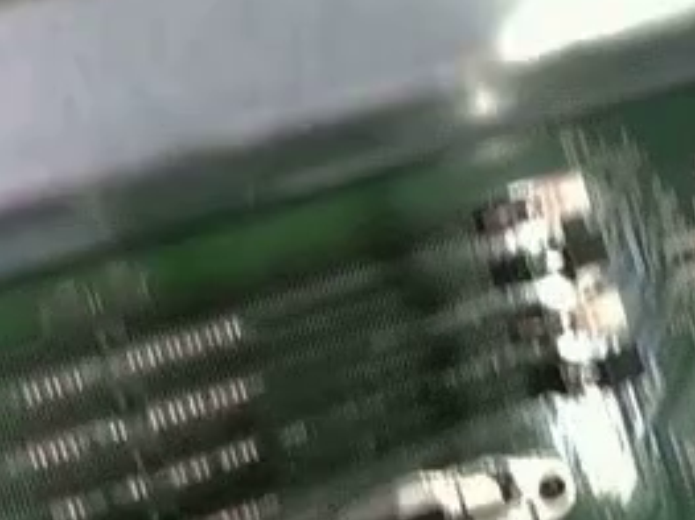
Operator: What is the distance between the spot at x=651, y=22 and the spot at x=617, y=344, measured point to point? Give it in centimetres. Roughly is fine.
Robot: 15 cm
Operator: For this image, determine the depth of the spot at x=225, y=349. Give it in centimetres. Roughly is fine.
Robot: 18 cm
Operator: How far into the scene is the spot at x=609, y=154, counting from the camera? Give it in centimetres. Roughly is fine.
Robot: 20 cm
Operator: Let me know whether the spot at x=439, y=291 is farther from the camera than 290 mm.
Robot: no
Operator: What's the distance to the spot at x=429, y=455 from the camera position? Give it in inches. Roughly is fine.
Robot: 7 in
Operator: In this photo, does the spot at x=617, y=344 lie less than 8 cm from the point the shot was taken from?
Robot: no
